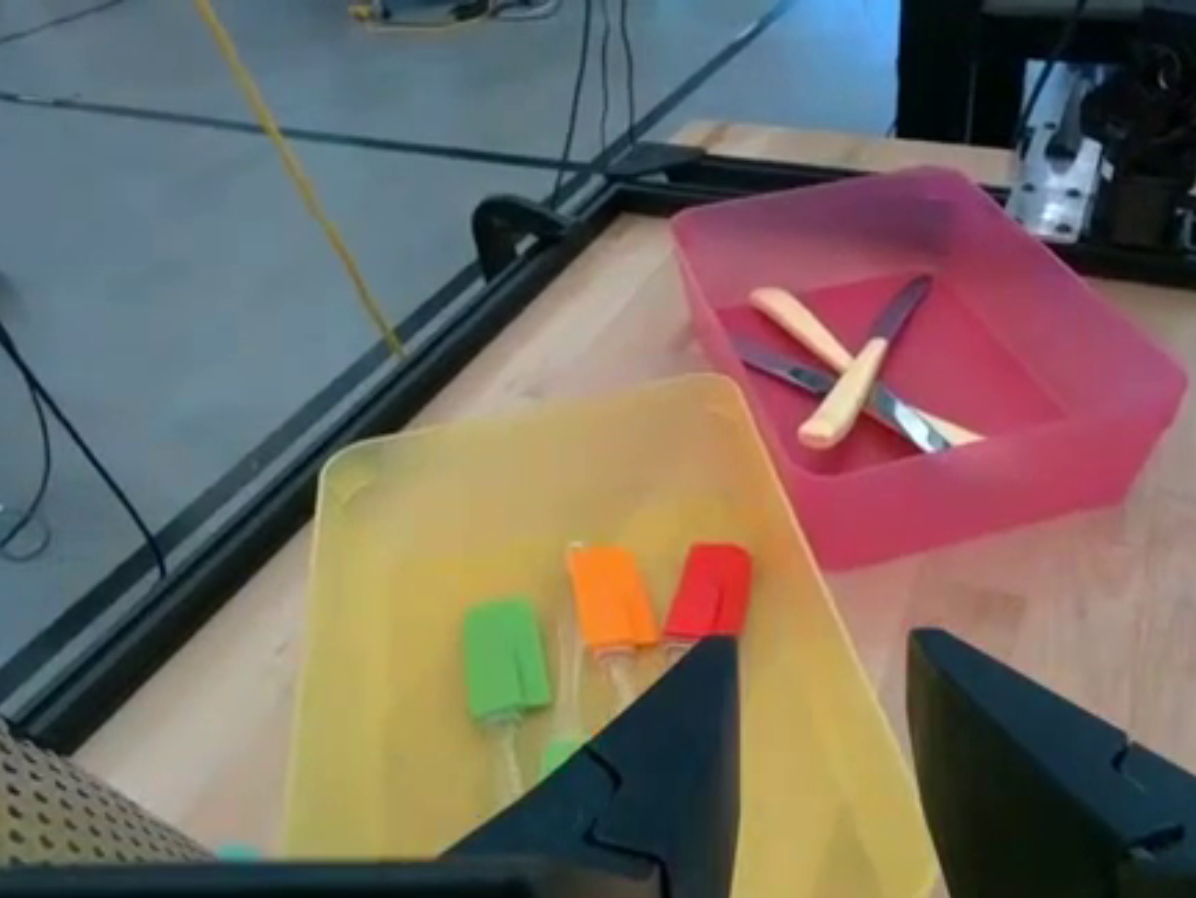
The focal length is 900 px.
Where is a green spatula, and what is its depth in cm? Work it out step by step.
Pixel: (498, 634)
Endpoints: (469, 708), (551, 694)
Apparent span = sqrt((551 - 469)**2 + (708 - 694)**2) = 83 px
Real span ~ 3.4 cm
Distance from the camera = focal length * real span / apparent span = 900 * 3.4 / 83 = 36.9 cm
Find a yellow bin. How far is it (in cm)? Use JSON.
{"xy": [457, 501], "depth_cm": 42.3}
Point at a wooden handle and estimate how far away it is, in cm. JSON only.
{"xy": [824, 429], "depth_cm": 45.5}
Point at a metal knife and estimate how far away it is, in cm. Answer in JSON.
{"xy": [893, 413], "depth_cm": 48.3}
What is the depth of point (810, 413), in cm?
50.3
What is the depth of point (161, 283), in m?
2.578
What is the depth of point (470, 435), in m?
0.409
